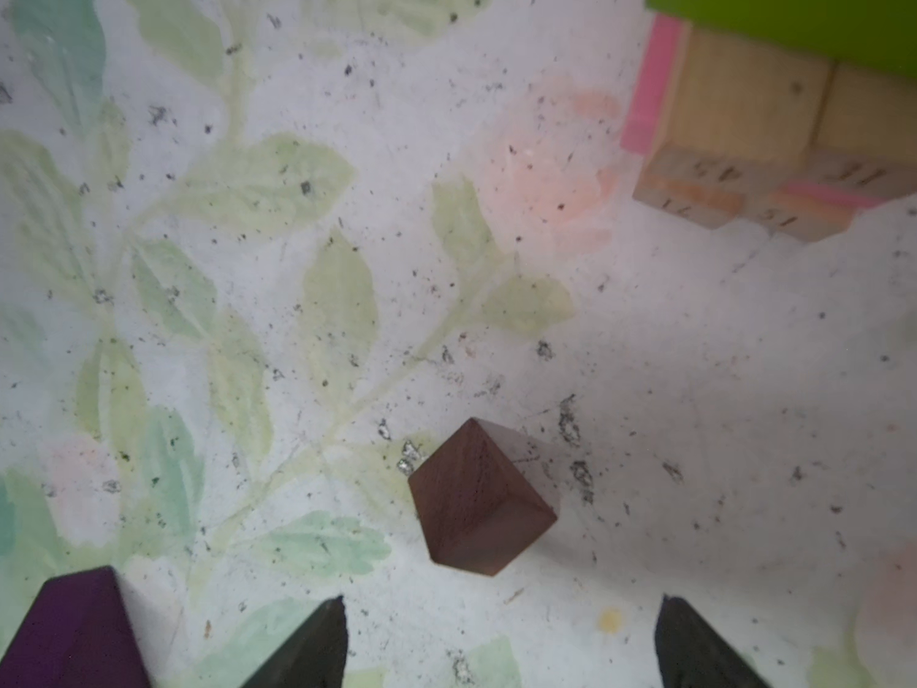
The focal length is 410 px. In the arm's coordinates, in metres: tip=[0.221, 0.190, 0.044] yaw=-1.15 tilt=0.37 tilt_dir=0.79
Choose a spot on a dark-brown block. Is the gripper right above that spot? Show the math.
Dark-brown block: pixel (479, 501)
Spot straight below the gripper: (512, 552)
Gap right in the image ≈ -0.008 m
Gap up in the image ≈ 0.019 m
Image right, in the arm's axes = (cos(yaw), sin(yaw)) = (cos(-1.15), sin(-1.15)) = (0.408, -0.913)
Image up, in the arm's axes = (-sin(yaw), cos(yaw)) = (0.913, 0.408)
Move = gap right · image right + gap up · image up = -0.008 · (0.408, -0.913) + 0.019 · (0.913, 0.408) = (0.014, 0.015) m
New position = tip + move = (0.221, 0.190) + (0.014, 0.015) = (0.235, 0.205) m
Length of the move = √(0.014² + 0.015²) = 0.021 m
Lined up (within 0.02 m)? 0.021 ≥ 0.02, so no
